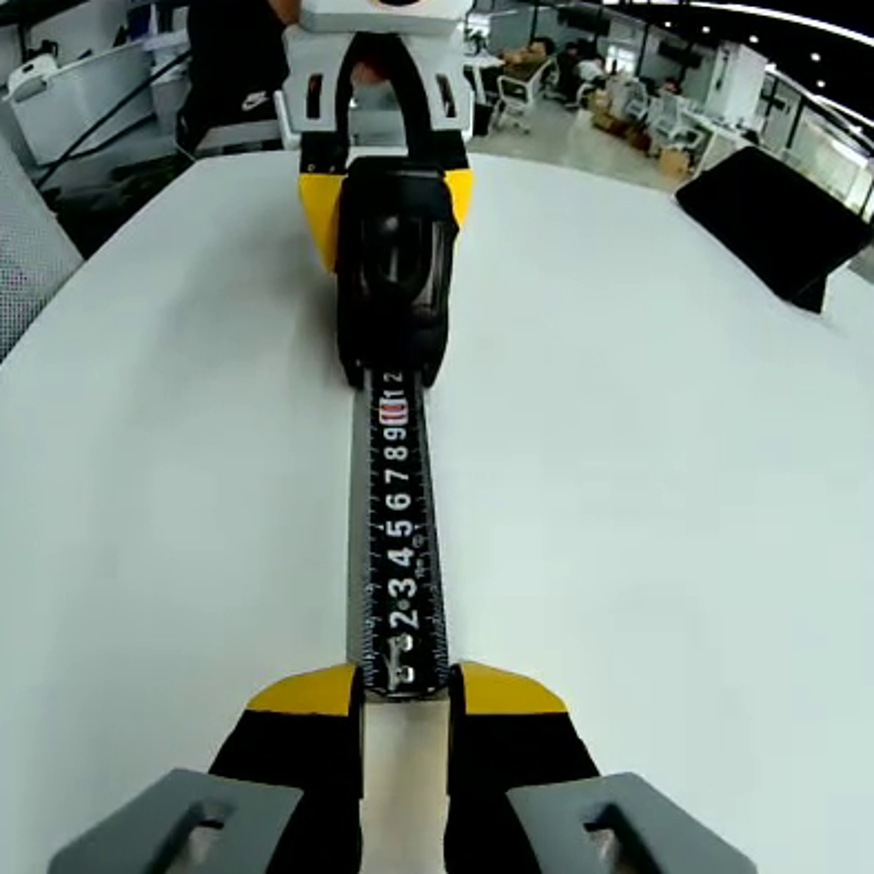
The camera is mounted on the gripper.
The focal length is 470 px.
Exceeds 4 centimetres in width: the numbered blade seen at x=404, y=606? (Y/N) N.
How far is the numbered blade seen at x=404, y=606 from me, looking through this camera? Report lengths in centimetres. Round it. 12 centimetres or so.
